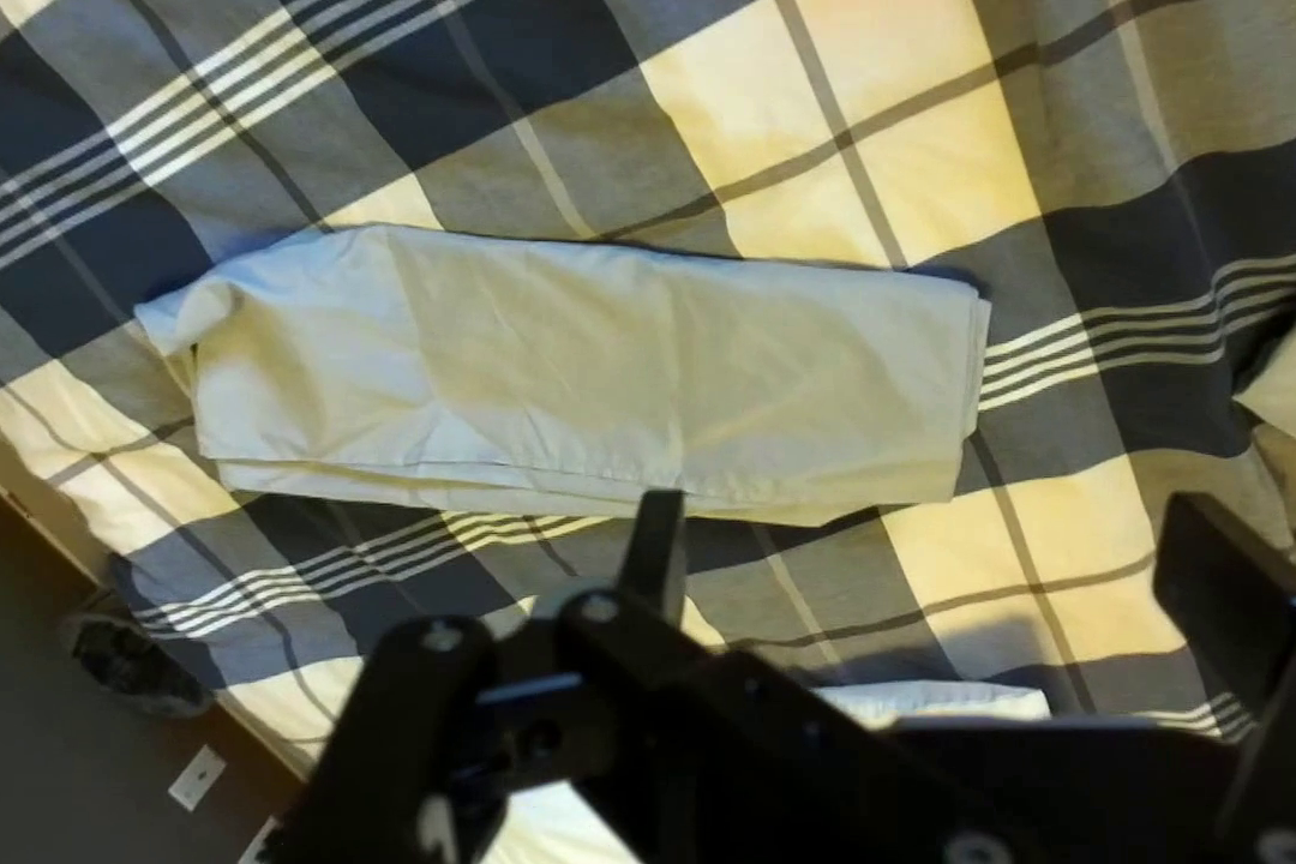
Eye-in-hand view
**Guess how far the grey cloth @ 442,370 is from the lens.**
56.4 centimeters

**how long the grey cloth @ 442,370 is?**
48.0 centimeters

